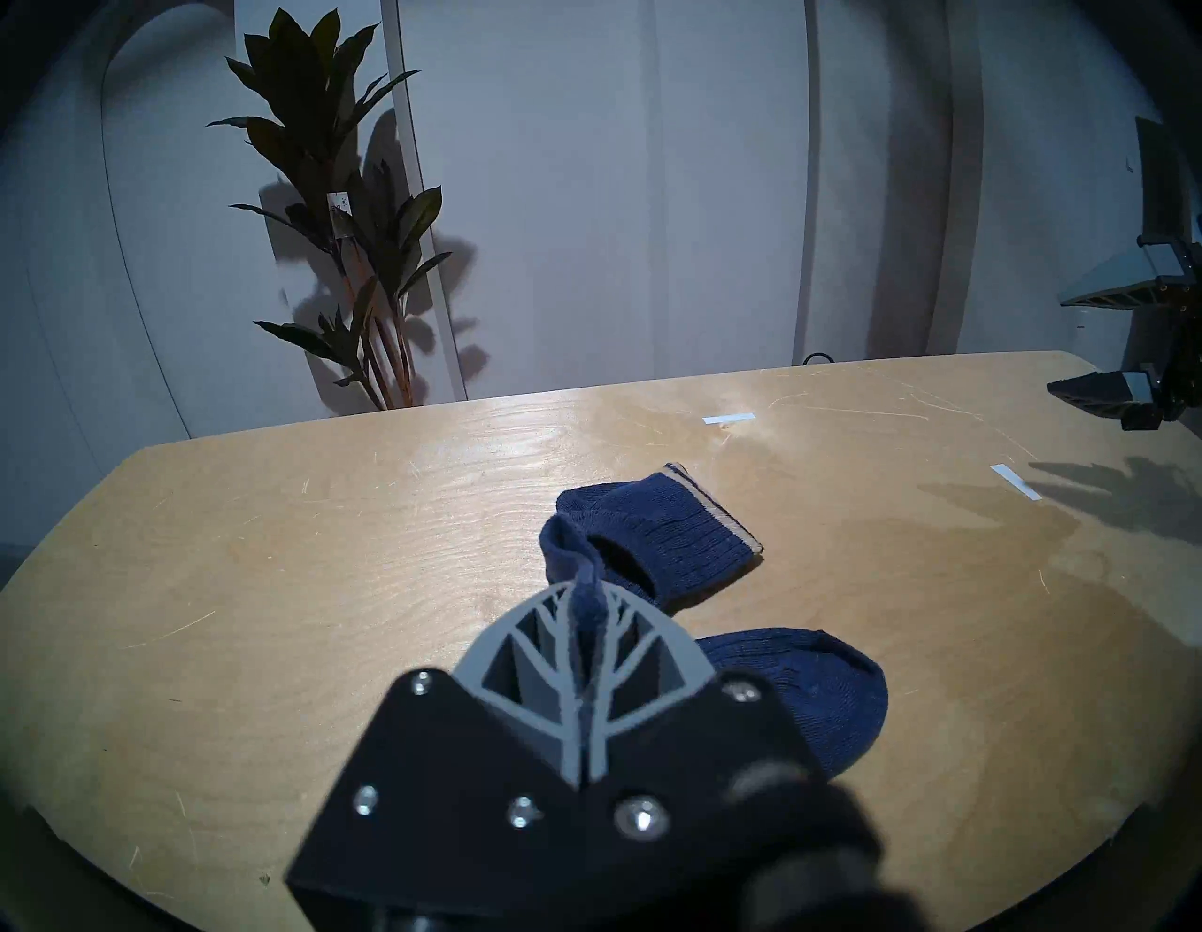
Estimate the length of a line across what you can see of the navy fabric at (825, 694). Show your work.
Actual span ≈ 6.3 cm
Endpoints: (757, 629), (874, 741)
Apparent span = √((874 - 757)² + (741 - 629)²) = 162 px
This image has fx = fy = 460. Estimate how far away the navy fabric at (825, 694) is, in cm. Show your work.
Depth = focal length · actual span / apparent span = 460 · 6.3 / 162 = 17.9 cm
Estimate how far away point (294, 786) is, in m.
0.155
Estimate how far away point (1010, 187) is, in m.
1.415
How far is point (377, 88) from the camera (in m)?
1.162
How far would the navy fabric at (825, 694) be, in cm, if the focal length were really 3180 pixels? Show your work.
Depth = focal length · actual span / apparent span = 3180 · 6.3 / 162 = 123.7 cm
